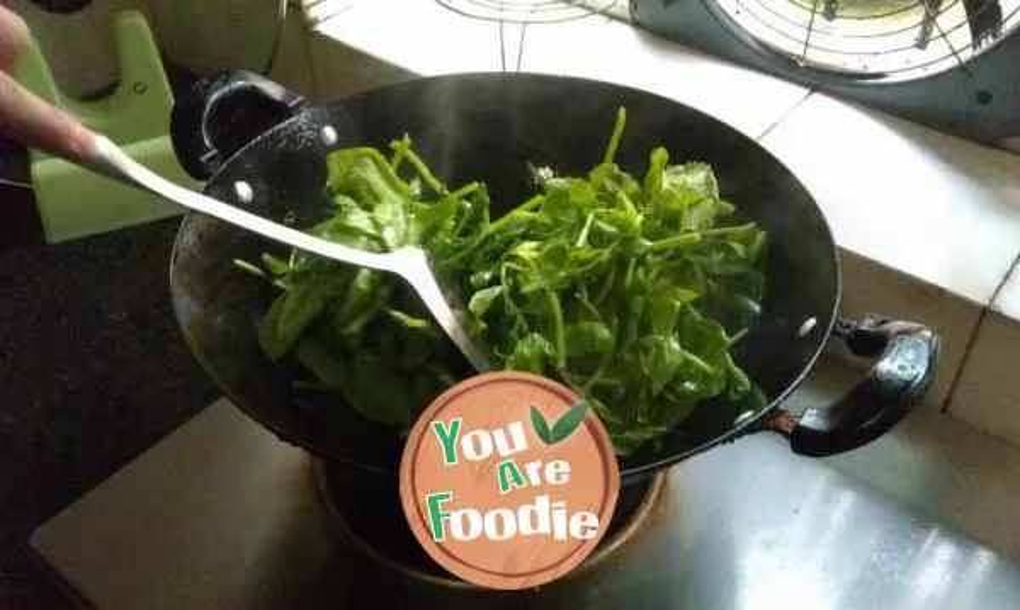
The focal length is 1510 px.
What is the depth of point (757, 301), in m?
0.765
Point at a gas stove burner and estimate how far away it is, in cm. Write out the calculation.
Position in the image: (403, 549)
Endpoints: (335, 522), (648, 522)
Size in pixels = 648 - 335 = 313 px
Physical size ≈ 16.5 cm
Depth = focal length * physical size / size in pixels = 1510 * 16.5 / 313 = 79.6 cm
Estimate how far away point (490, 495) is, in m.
0.640
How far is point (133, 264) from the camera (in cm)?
105.6
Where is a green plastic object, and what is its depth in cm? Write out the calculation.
Position in the image: (119, 124)
Endpoints: (87, 235), (136, 12)
Size in pixels = sqrt((136 - 87)^2 + (235 - 12)^2) = 228 px
Physical size ≈ 16.4 cm
Depth = focal length * physical size / size in pixels = 1510 * 16.4 / 228 = 108.6 cm
